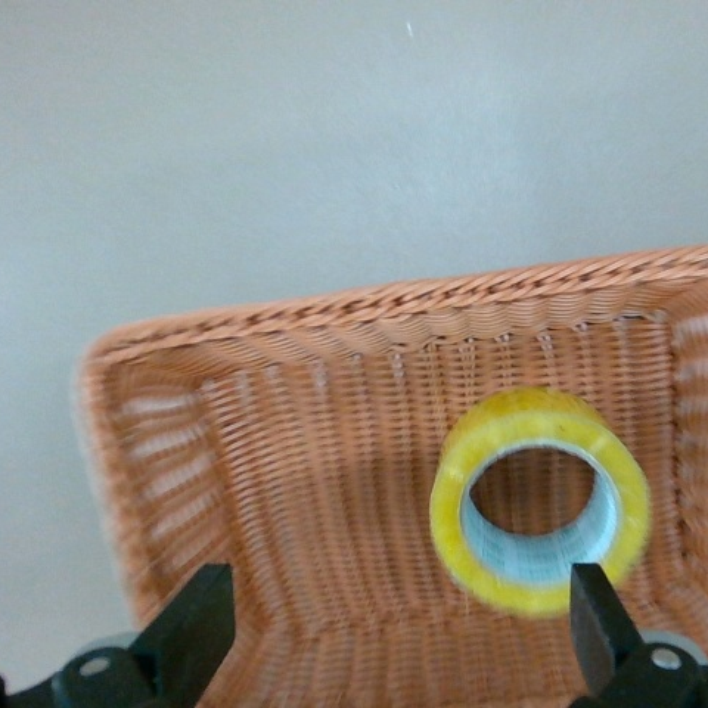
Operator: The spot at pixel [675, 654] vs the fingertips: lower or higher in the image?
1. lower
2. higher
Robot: 1.
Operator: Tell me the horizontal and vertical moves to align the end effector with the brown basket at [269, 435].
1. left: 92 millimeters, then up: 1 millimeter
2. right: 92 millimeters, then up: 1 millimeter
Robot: 1.
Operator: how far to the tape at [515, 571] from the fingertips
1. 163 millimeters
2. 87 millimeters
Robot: 1.
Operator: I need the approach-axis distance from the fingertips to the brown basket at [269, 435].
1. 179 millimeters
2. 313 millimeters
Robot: 1.
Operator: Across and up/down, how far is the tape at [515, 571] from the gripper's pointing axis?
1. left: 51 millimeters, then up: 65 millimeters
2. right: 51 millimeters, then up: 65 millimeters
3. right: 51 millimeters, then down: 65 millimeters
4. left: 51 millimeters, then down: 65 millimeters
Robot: 3.
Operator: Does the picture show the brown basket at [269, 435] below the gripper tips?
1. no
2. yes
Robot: 1.
